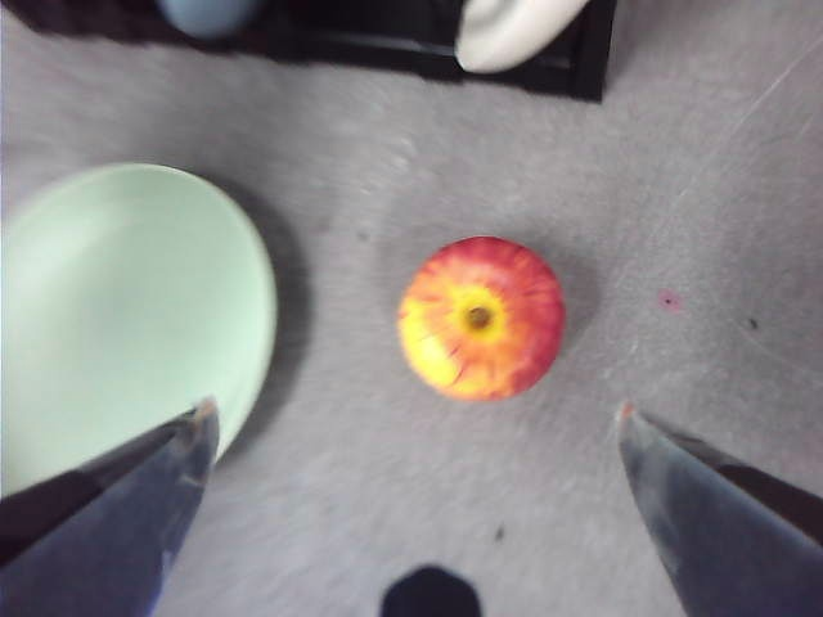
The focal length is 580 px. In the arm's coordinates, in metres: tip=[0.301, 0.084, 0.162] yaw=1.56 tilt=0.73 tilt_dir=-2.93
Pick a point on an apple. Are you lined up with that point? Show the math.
Apple: pixel (482, 318)
Where the gripper would land if it went straight down: (477, 465)
Offset right in the image ≈ 0.009 m
Offset up in the image ≈ 0.052 m
Image right, in the arm's axes = (cos(yaw), sin(yaw)) = (cos(1.56), sin(1.56)) = (0.011, 1.000)
Image up, in the arm's axes = (-sin(yaw), cos(yaw)) = (-1.000, 0.011)
Move = offset right · image right + offset up · image up = 0.009 · (0.011, 1.000) + 0.052 · (-1.000, 0.011) = (-0.052, 0.010) m
Goal = tip + move = (0.301, 0.084) + (-0.052, 0.010) = (0.249, 0.094) m
Distance to move = √((-0.052)² + 0.010²) = 0.053 m
Lined up (within 0.02 m)? 0.053 ≥ 0.02, so no
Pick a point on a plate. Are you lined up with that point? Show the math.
Plate: pixel (122, 315)
Where the gripper would land if it went straight down: (477, 465)
Offset right in the image ≈ -0.201 m
Offset up in the image ≈ 0.083 m
Image right, in the arm's axes = (cos(yaw), sin(yaw)) = (cos(1.56), sin(1.56)) = (0.011, 1.000)
Image up, in the arm's axes = (-sin(yaw), cos(yaw)) = (-1.000, 0.011)
Move = offset right · image right + offset up · image up = -0.201 · (0.011, 1.000) + 0.083 · (-1.000, 0.011) = (-0.085, -0.200) m
Goal = tip + move = (0.301, 0.084) + (-0.085, -0.200) = (0.216, -0.116) m
Distance to move = √((-0.085)² + (-0.200)²) = 0.217 m
Lined up (within 0.02 m)? 0.217 ≥ 0.02, so no
